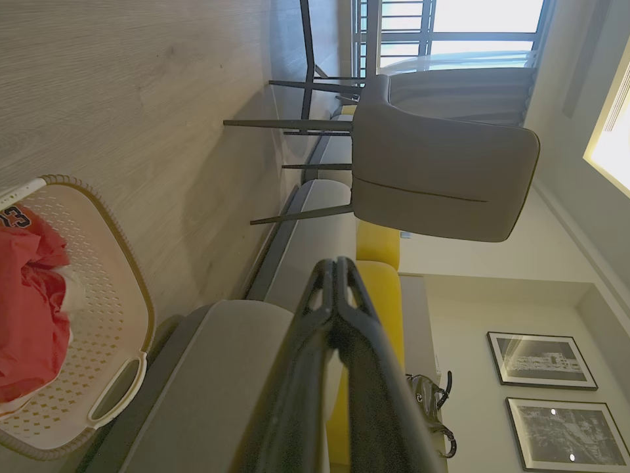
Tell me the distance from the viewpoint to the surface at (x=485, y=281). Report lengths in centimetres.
~265 cm
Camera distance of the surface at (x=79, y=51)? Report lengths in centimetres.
~54 cm
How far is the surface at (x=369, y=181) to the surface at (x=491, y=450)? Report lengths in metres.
~1.95 m
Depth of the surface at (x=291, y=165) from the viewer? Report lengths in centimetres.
~168 cm
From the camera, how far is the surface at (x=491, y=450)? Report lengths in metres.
~1.89 m
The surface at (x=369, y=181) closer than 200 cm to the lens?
yep
